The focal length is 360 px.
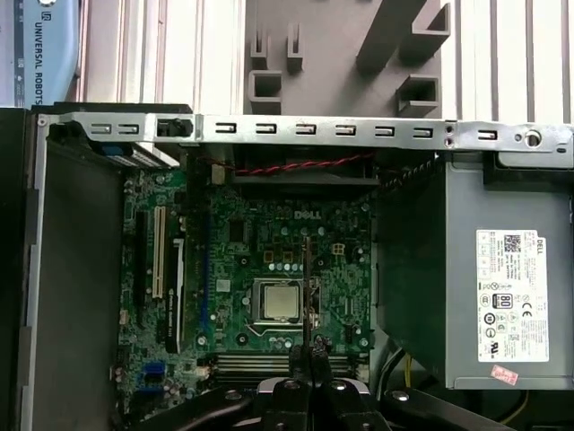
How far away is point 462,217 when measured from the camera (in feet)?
0.692

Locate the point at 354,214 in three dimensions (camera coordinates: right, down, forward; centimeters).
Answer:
(6.7, -0.5, 35.3)

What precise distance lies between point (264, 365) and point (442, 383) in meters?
0.179

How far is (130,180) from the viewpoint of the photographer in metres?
0.348

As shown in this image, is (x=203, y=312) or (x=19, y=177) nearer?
(x=19, y=177)

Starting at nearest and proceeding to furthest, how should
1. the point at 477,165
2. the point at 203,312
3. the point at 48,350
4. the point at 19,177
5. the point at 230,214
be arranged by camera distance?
1. the point at 19,177
2. the point at 477,165
3. the point at 48,350
4. the point at 203,312
5. the point at 230,214

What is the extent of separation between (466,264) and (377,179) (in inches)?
2.90

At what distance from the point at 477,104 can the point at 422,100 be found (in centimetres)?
7.4

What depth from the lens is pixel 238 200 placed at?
351 millimetres

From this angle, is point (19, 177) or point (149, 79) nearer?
point (19, 177)

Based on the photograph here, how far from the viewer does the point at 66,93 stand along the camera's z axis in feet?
1.110

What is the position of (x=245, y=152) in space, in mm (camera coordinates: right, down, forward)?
(-25, -40, 214)

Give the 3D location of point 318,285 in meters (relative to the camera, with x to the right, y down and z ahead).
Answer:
(0.031, 0.064, 0.345)

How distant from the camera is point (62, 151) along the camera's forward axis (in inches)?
10.07

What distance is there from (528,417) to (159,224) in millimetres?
349

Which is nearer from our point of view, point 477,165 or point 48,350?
point 477,165

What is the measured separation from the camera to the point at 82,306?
11.20 inches

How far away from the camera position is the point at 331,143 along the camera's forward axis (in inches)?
7.73

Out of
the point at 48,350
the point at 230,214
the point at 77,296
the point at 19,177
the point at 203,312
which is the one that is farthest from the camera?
the point at 230,214

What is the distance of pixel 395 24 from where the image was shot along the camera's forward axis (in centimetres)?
28.8

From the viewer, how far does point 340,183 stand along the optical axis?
0.209 m

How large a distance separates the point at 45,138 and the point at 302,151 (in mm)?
146

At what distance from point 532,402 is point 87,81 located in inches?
19.66
